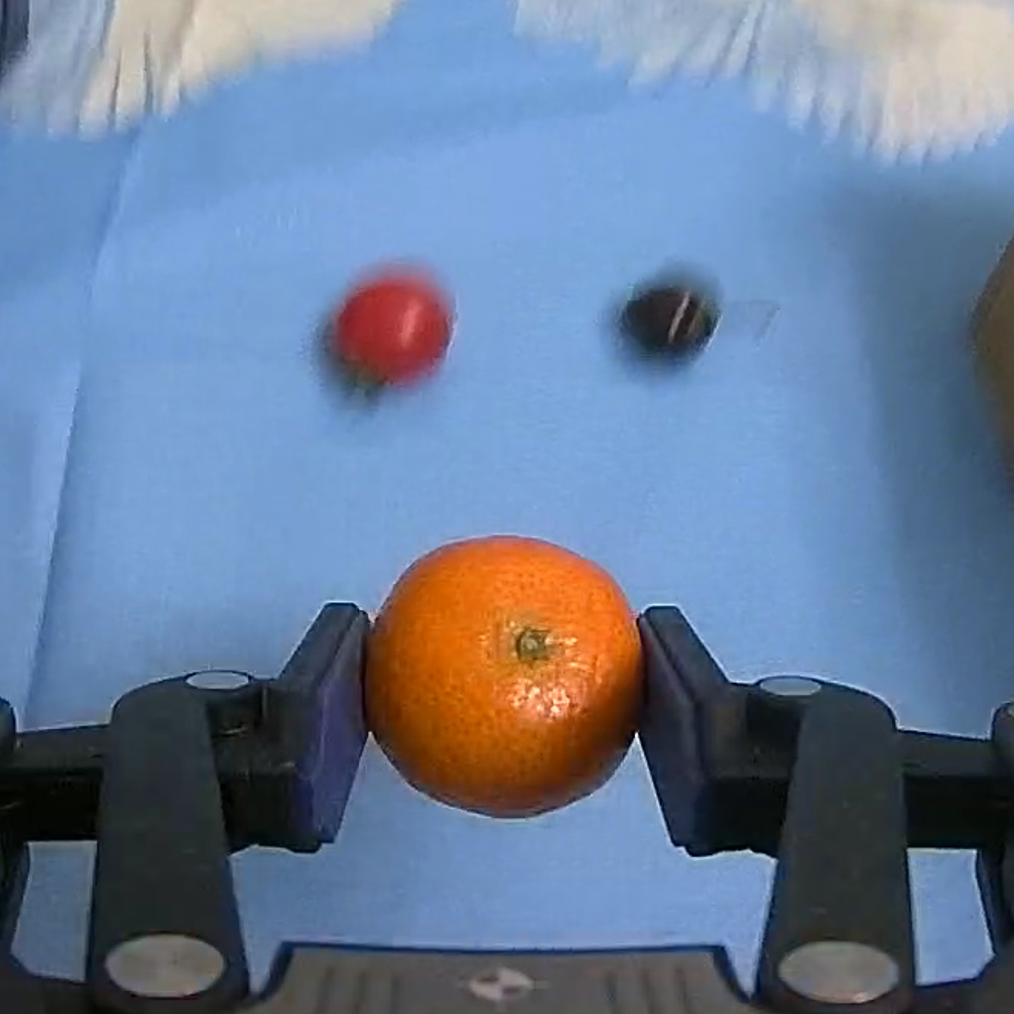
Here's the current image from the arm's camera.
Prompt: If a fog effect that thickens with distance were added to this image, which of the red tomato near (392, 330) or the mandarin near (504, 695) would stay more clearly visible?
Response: the mandarin

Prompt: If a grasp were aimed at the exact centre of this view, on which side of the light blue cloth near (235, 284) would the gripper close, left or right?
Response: right

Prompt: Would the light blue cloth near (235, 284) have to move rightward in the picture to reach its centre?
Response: yes

